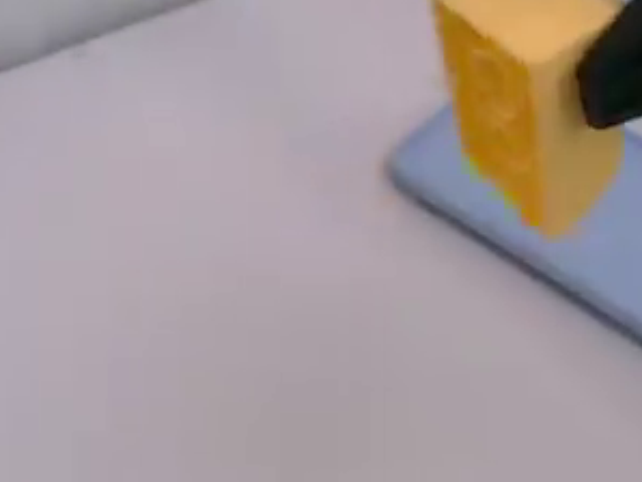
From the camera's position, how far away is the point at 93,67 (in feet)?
1.809

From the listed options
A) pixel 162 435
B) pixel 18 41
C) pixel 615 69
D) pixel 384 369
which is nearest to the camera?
pixel 615 69

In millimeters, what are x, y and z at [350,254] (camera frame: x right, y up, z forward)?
(17, -9, 494)

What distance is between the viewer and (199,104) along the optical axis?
0.559m

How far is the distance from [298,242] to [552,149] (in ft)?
1.131

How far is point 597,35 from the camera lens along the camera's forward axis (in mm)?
136

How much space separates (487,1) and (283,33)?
21.59 inches

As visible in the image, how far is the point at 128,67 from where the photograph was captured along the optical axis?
565 millimetres

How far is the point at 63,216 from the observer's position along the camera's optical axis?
1.442ft

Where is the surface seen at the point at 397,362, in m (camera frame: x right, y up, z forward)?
(0.040, -0.064, 0.438)

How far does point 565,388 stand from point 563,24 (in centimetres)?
36.5

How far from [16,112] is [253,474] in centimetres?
26.0

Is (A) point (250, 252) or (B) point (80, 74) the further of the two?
(B) point (80, 74)

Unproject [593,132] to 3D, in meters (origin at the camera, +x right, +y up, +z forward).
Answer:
(0.049, 0.019, 0.150)

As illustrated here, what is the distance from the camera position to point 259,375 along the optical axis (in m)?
0.400

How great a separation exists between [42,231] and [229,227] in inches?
3.96

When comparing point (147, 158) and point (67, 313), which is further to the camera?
point (147, 158)

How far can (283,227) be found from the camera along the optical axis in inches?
19.37

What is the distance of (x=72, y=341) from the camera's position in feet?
1.246

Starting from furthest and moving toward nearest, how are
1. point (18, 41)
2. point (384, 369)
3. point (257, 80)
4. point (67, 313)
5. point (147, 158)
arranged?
point (257, 80)
point (18, 41)
point (147, 158)
point (384, 369)
point (67, 313)

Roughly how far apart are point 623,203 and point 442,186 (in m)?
0.167

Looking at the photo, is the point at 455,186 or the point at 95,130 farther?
the point at 455,186

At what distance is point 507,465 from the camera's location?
1.340 feet
